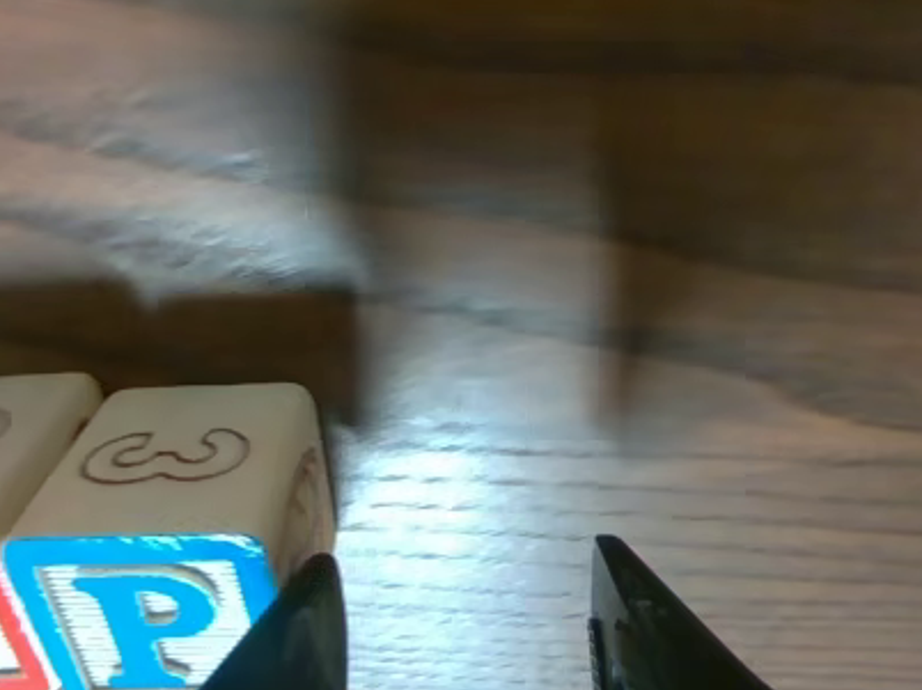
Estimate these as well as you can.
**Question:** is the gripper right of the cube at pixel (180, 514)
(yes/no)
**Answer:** Yes

